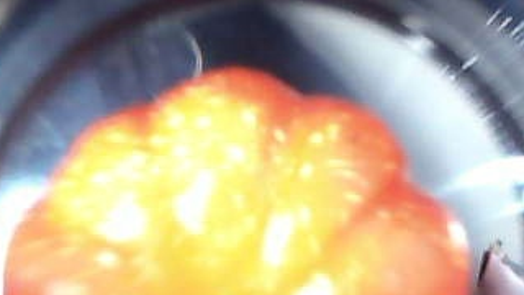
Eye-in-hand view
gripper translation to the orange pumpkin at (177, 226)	left 0.7 centimetres, up 2.0 centimetres, back 2.1 centimetres
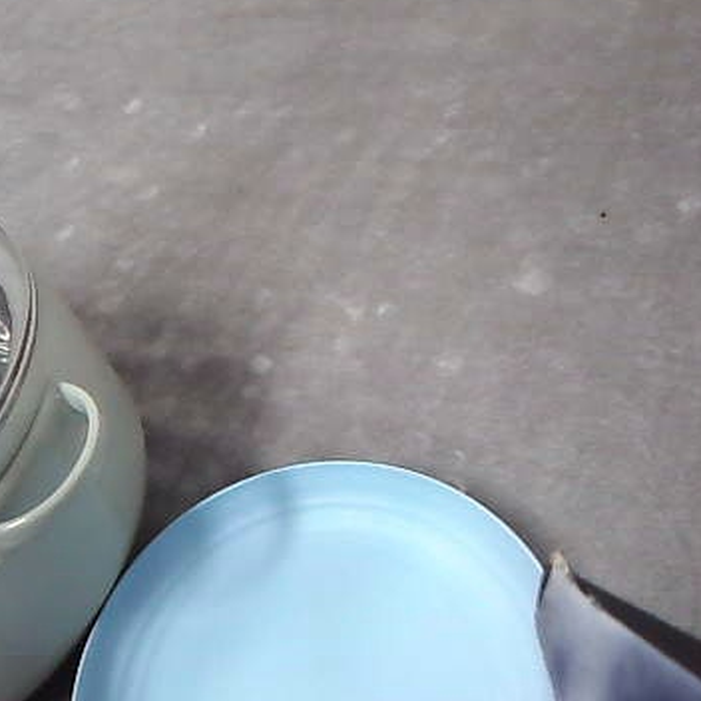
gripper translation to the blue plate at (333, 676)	right 4.3 centimetres, down 16.2 centimetres, forward 19.0 centimetres
